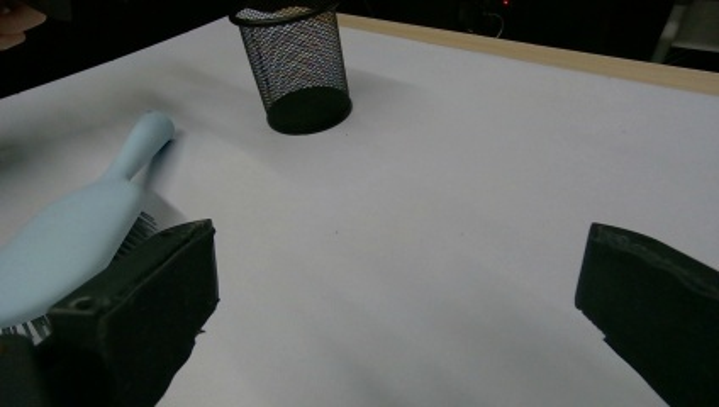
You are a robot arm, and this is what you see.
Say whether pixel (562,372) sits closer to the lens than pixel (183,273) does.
no

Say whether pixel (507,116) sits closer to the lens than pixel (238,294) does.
no

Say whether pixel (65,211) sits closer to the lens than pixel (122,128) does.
yes

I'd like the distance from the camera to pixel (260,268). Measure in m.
0.226

